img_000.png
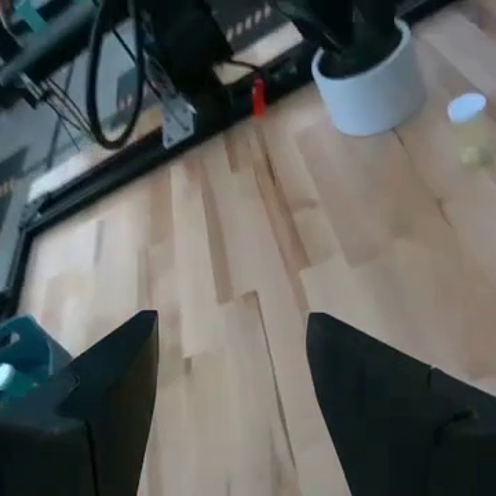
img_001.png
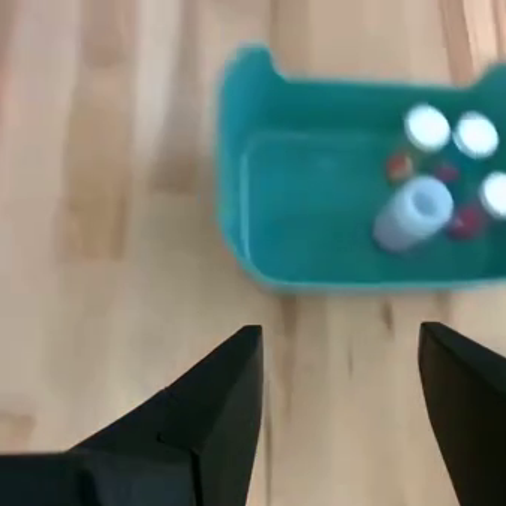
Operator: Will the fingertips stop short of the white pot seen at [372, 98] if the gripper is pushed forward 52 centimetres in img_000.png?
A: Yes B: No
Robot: B: No
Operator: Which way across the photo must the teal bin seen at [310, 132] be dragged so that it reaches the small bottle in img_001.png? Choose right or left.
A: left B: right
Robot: B: right
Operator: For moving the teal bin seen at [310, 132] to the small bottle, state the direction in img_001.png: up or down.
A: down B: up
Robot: A: down
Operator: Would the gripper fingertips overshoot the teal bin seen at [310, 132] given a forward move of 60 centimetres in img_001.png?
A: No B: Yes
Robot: B: Yes
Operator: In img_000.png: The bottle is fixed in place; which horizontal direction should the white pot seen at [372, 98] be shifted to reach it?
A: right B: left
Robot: B: left
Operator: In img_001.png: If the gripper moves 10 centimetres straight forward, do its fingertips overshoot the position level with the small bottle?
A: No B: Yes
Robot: A: No
